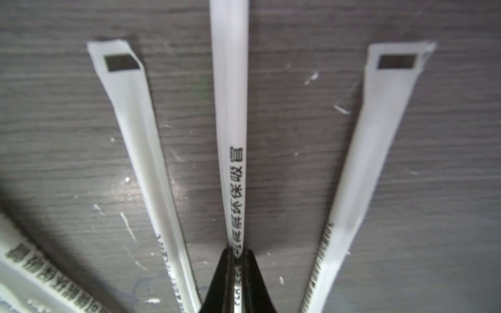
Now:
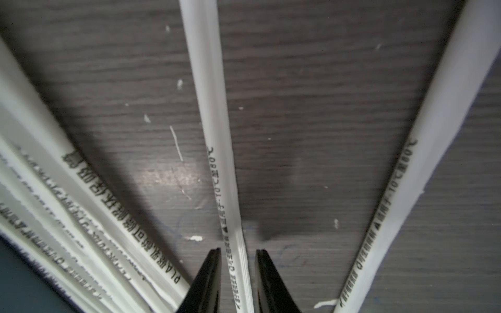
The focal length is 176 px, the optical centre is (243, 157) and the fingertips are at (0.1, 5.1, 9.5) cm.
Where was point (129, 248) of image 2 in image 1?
out of view
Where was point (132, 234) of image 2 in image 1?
[85, 310]
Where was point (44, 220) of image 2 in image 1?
out of view
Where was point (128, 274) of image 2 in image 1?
out of view
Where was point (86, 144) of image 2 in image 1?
[35, 229]
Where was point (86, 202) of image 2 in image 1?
[34, 292]
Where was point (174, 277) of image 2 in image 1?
out of view
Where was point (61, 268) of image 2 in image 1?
out of view
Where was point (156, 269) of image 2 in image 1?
out of view
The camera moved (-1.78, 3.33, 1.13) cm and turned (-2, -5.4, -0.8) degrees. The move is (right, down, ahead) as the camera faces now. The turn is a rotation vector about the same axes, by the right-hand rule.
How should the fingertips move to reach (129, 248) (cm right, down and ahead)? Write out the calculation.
Match in image 1: out of view, so can't triangulate
Estimated depth ≈ 10.0 cm
Right of the camera ≈ -6.5 cm
Down from the camera ≈ 4.9 cm
Offset = (right, down, depth) - fingertips = (-6.5, 4.9, 10.0) - (0.1, 5.1, 9.5) = (-6.6, -0.2, 0.5) cm
Is that point where the fingertips would close? no
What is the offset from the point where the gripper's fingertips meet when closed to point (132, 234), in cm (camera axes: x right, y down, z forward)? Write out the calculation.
Match in image 1: (85, 310)
Lens distortion: small, but non-square pixels can throw off triangulation
Estimated depth ≈ 9.7 cm
Right of the camera ≈ -6.1 cm
Down from the camera ≈ 4.0 cm
Offset = (right, down, depth) - fingertips = (-6.1, 4.0, 9.7) - (0.1, 5.1, 9.5) = (-6.2, -1.1, 0.2) cm
Is that point where the fingertips would close? no
